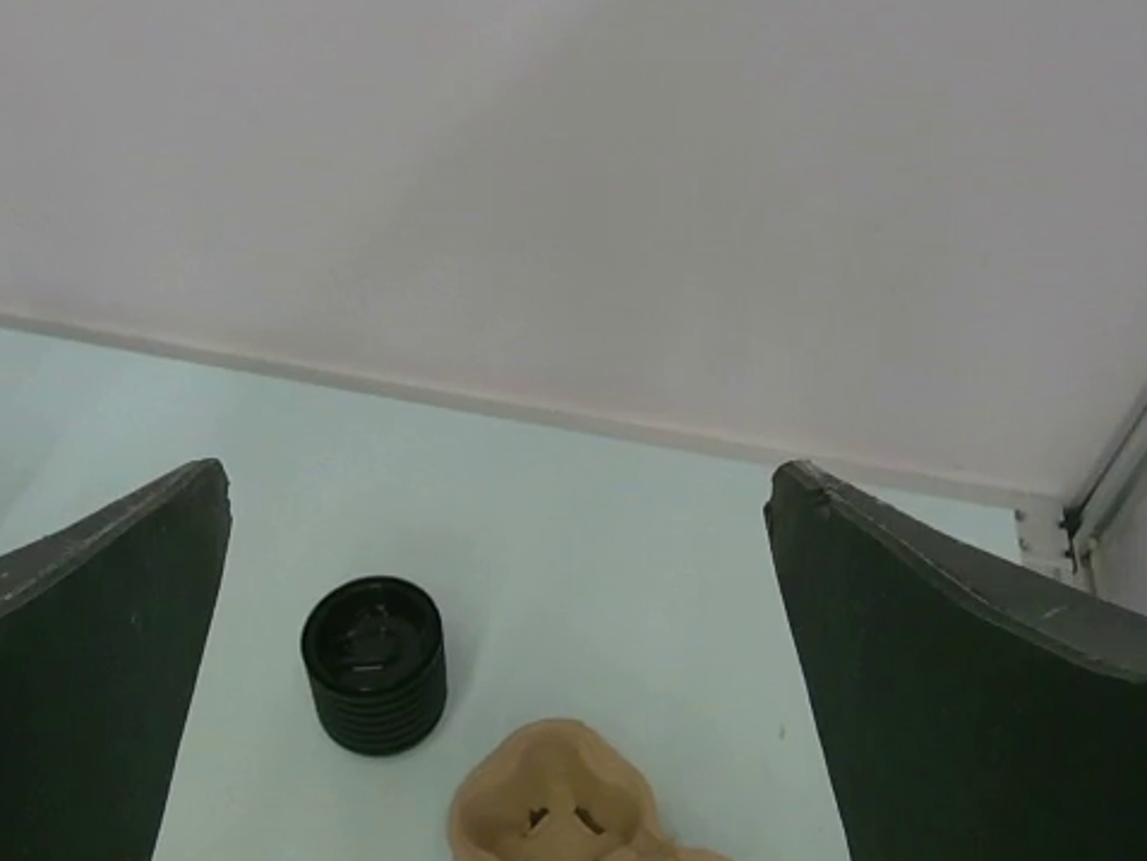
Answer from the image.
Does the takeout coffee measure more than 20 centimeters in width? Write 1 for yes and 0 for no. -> 0
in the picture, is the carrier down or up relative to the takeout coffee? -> Down
